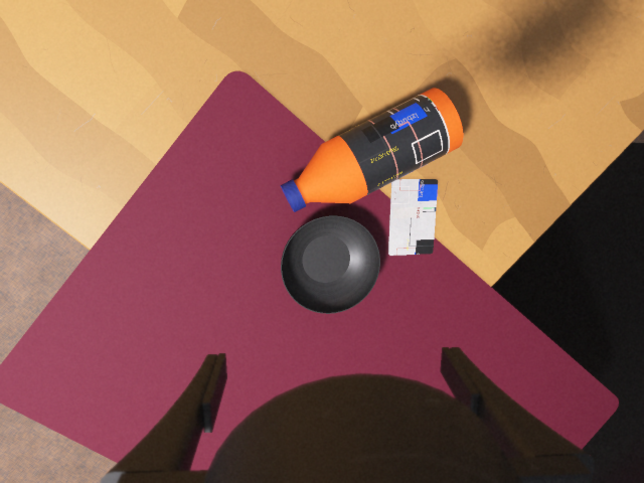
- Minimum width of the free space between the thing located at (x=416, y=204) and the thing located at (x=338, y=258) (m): 0.03m
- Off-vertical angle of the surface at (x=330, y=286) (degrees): 67°
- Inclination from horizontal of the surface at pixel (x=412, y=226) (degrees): 0°
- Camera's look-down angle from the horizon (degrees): 73°
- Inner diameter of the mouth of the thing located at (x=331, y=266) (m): 0.10m
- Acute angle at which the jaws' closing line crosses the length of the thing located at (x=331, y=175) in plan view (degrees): 25°
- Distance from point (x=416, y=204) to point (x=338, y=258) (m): 0.11m
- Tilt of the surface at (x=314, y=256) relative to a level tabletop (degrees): 0°
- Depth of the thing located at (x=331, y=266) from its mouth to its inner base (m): 0.03m
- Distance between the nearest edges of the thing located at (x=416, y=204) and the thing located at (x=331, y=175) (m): 0.02m
